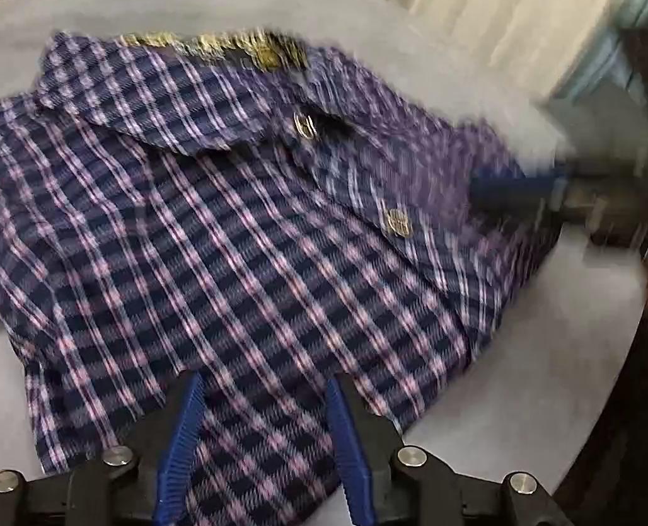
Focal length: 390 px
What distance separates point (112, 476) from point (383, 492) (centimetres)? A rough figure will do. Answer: 6 cm
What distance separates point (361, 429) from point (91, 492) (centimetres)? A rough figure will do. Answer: 6 cm
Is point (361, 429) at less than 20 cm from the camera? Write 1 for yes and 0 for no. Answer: 1
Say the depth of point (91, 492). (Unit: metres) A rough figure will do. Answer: 0.06 m
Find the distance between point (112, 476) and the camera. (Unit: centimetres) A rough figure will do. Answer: 6 cm
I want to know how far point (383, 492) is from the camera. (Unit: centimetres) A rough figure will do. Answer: 7 cm
